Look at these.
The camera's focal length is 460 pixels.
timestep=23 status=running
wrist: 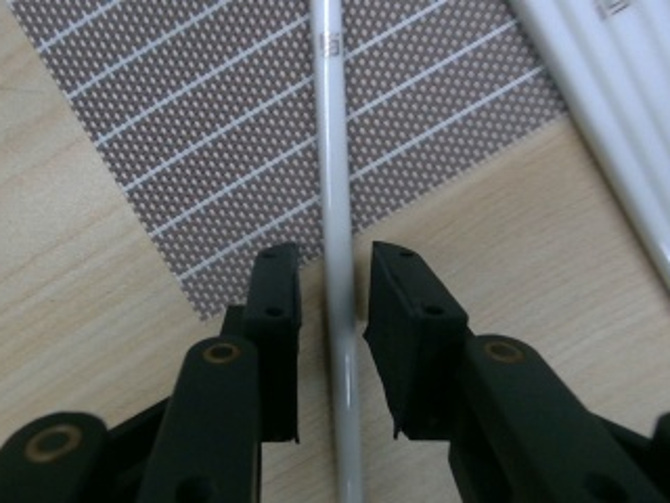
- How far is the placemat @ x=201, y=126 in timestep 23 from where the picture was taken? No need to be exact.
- about 107 mm
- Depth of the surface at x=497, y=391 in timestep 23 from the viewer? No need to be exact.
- about 63 mm
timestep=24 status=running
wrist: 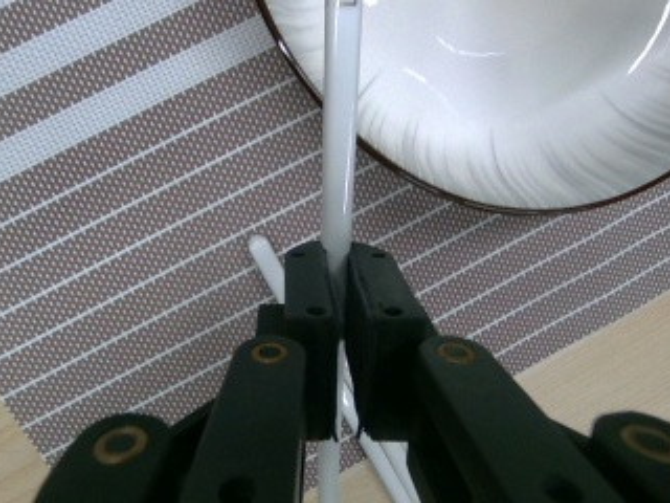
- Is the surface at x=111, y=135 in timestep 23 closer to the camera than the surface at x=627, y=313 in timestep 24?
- yes
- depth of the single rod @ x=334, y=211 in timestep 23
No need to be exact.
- about 108 mm
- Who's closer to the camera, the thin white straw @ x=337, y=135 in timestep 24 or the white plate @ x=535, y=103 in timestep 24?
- the thin white straw
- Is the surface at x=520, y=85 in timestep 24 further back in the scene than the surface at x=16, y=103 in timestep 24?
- yes
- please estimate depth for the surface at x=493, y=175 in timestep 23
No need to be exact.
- about 115 mm
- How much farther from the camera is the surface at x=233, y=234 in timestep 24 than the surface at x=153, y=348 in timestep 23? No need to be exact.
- 44 mm
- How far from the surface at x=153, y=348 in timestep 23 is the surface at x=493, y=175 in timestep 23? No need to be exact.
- about 95 mm
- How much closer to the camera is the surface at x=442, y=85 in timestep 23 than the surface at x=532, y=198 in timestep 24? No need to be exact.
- 35 mm
